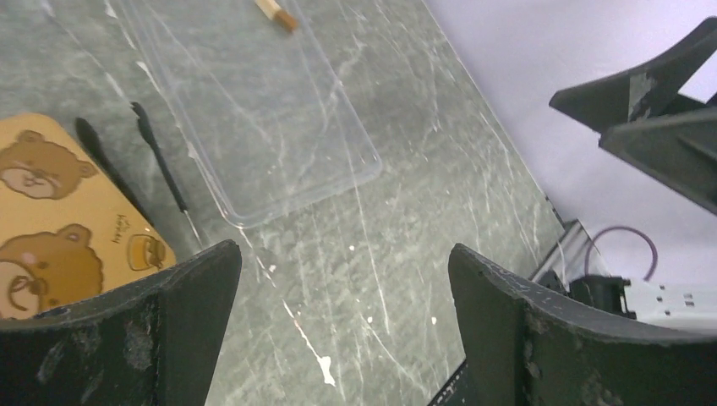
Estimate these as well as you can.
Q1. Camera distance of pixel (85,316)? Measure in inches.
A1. approximately 2.9 inches

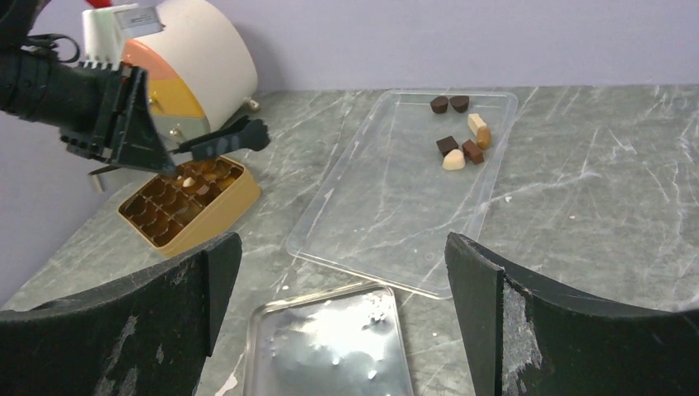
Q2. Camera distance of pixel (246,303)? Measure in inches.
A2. approximately 18.7 inches

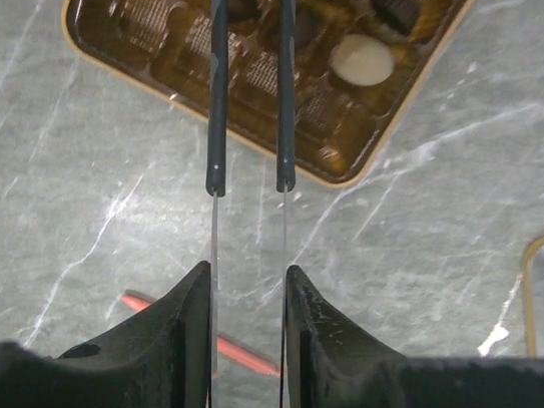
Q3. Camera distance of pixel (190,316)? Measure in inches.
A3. approximately 3.8 inches

